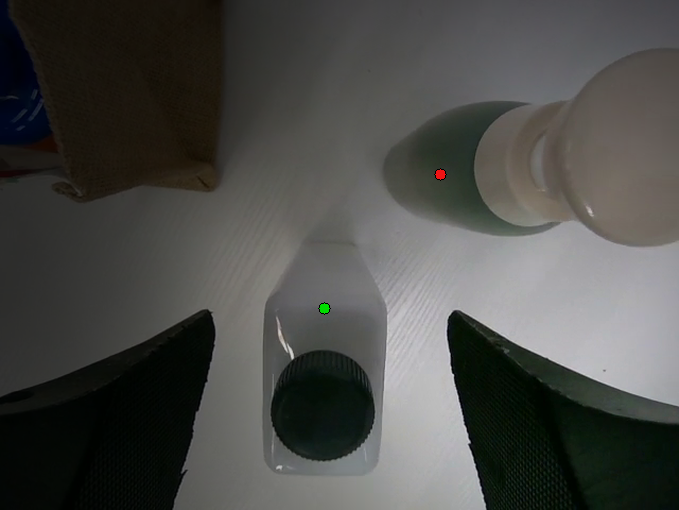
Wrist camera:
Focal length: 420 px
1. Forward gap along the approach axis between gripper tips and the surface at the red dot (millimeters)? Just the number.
66
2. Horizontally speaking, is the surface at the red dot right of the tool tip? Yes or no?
Yes.
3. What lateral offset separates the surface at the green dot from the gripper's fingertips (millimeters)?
2 left
